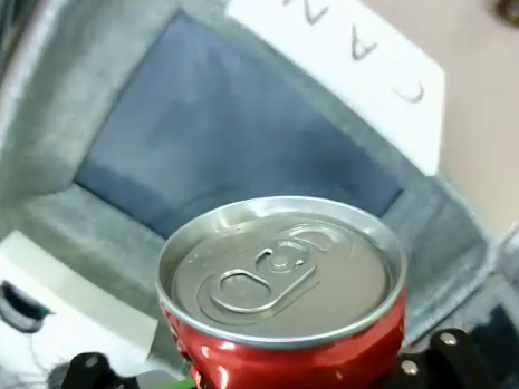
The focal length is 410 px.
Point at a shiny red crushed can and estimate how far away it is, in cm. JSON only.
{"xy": [284, 294], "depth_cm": 11.2}
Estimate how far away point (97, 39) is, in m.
0.228
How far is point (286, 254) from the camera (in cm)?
13.0
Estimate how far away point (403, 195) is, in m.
0.303
